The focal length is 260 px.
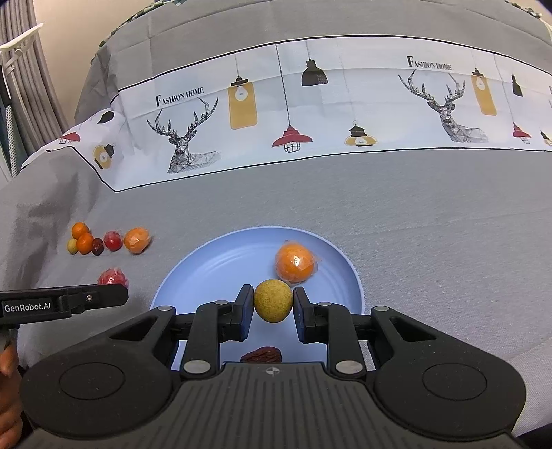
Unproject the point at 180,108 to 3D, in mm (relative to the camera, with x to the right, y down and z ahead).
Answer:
(-230, -302, 554)

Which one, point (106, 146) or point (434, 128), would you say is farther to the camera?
point (106, 146)

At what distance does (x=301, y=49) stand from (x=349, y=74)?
0.404ft

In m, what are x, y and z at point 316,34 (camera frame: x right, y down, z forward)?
(0.096, -0.448, 0.459)

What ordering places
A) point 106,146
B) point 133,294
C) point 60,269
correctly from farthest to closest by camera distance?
point 106,146 → point 60,269 → point 133,294

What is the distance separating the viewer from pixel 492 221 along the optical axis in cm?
25.6

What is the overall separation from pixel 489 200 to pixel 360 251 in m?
0.240

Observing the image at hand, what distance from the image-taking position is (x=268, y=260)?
283 mm

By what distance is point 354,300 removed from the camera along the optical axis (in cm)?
21.0

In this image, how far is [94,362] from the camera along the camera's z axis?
0.047 meters

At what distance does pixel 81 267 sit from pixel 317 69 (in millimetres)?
605

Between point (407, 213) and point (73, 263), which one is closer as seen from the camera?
point (407, 213)

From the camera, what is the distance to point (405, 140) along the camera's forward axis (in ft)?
1.485

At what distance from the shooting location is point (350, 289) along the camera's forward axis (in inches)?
8.80

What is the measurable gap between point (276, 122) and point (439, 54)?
45.7 centimetres

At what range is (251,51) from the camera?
491 millimetres

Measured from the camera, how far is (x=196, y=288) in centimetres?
27.0

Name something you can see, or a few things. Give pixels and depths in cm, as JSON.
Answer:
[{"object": "yellow-green round fruit", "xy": [273, 301], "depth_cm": 13.1}, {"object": "wrapped orange", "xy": [295, 261], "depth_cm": 23.7}, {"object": "plate", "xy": [214, 269], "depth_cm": 28.7}, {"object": "dark red date", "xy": [262, 355], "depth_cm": 18.3}]
